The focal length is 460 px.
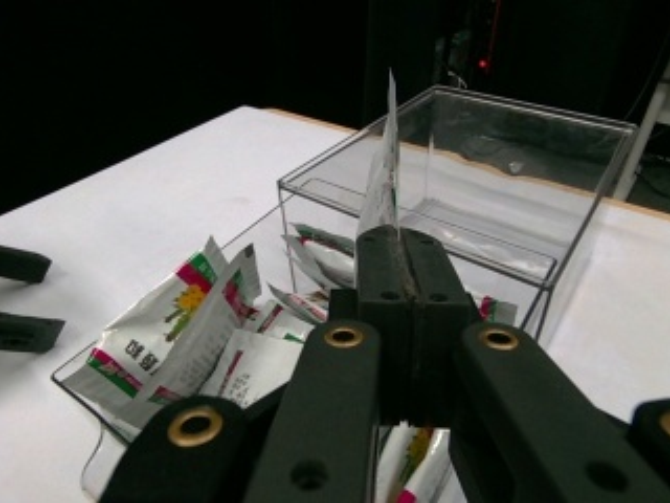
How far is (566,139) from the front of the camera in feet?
1.056

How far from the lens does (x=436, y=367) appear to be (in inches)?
3.18

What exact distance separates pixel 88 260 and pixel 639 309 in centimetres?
43.4

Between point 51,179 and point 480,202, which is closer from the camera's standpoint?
point 480,202

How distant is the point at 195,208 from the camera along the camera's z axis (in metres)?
0.449

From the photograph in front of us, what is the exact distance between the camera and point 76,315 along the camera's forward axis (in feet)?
1.128

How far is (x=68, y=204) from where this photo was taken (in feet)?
1.532

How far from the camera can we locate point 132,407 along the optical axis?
172 millimetres

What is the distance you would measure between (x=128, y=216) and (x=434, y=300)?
16.63 inches

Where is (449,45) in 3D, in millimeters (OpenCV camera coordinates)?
(439, -792, 1720)

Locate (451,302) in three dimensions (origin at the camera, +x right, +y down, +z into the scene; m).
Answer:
(0.020, 0.009, 0.079)

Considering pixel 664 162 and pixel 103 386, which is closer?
pixel 103 386

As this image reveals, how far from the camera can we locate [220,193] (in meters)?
0.468

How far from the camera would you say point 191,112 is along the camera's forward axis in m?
1.148

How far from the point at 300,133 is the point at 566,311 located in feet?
1.254

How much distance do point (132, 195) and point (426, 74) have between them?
1281 mm

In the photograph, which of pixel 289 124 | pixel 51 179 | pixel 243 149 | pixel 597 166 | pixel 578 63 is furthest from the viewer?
pixel 578 63
